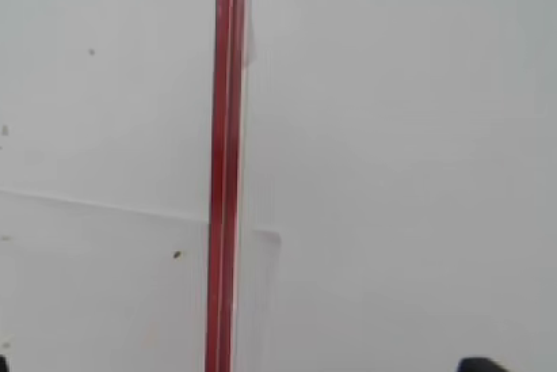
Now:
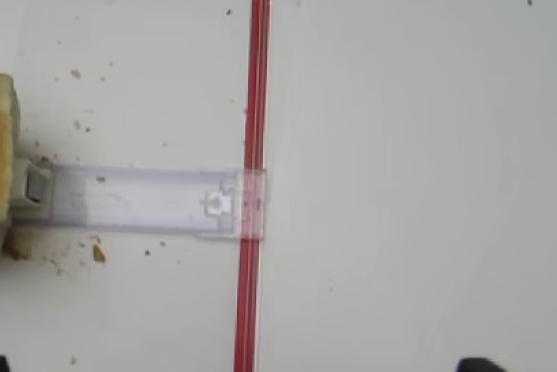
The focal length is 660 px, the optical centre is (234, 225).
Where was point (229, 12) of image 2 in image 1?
[178, 254]
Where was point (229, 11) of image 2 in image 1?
[178, 252]
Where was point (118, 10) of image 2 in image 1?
[19, 249]
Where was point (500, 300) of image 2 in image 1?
out of view
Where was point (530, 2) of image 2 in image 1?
out of view
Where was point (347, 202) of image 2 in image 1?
out of view
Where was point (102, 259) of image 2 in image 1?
out of view
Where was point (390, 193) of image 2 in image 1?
out of view
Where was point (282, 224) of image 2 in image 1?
out of view
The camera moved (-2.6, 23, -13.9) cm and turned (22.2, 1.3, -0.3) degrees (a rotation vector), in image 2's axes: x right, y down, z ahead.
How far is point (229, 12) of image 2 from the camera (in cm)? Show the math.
In image 1: (178, 254)
Lens distortion: small
Corrected for the turn = (178, 254) rotated by (-22.2, -1.3, 0.3) degrees = (155, 529)
Parallax in y = 529 - 12 = 517 px
Pixels from centre = 529 - 225 = 304 px
Depth = (focal length × move down - pixels from centre × move ahead) / parallax = (660 × 23 - 304 × (-13.9)) / 517 = (15180 - (-4225.6)) / 517 = 19405.6 / 517 = 37.5 cm
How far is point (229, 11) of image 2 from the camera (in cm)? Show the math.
In image 1: (178, 252)
Lens distortion: small
Corrected for the turn = (178, 252) rotated by (-22.2, -1.3, 0.3) degrees = (156, 526)
Parallax in y = 526 - 11 = 515 px
Pixels from centre = 526 - 225 = 301 px
Depth = (focal length × move down - pixels from centre × move ahead) / parallax = (660 × 23 - 301 × (-13.9)) / 515 = (15180 - (-4183.9)) / 515 = 19363.9 / 515 = 37.6 cm
